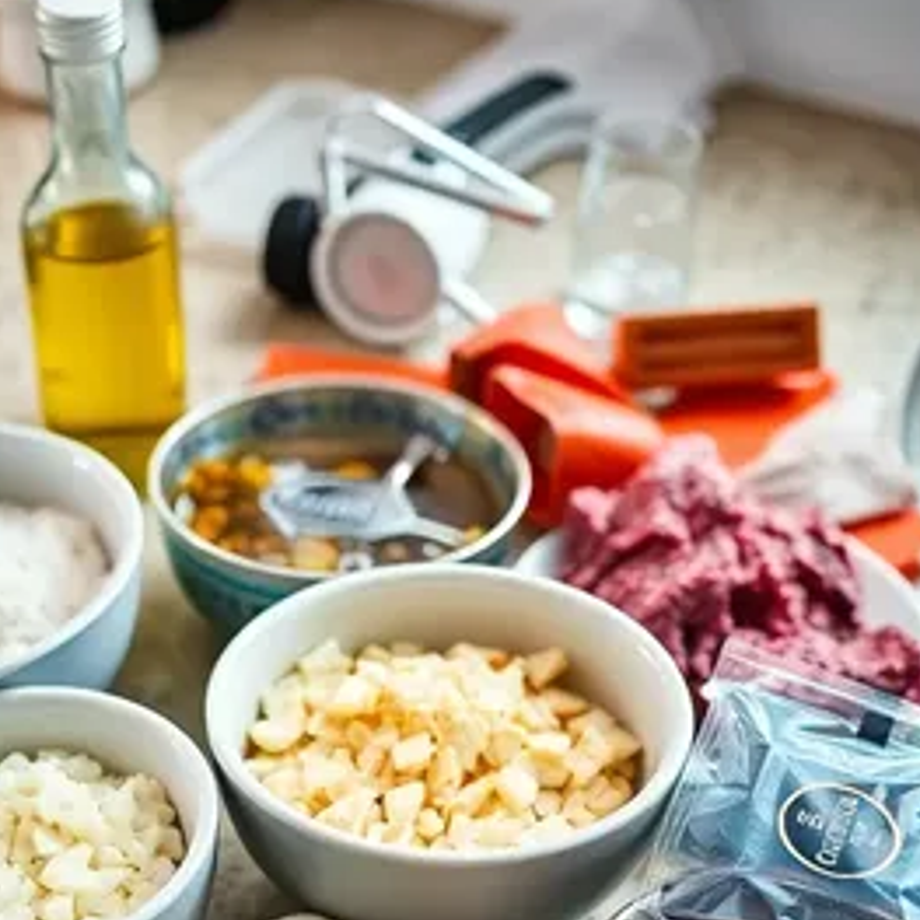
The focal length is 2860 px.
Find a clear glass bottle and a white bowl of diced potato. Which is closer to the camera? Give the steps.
Clear glass bottle: pixel (99, 246), depth ≈ 105.7 cm
White bowl of diced potato: pixel (397, 729), depth ≈ 94.4 cm
Compare the depths: 94.4 < 105.7
Answer: white bowl of diced potato
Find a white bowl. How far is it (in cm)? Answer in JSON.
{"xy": [449, 879], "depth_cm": 89.2}
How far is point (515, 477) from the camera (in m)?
1.042
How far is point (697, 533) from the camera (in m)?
1.010
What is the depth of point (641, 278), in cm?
121.2
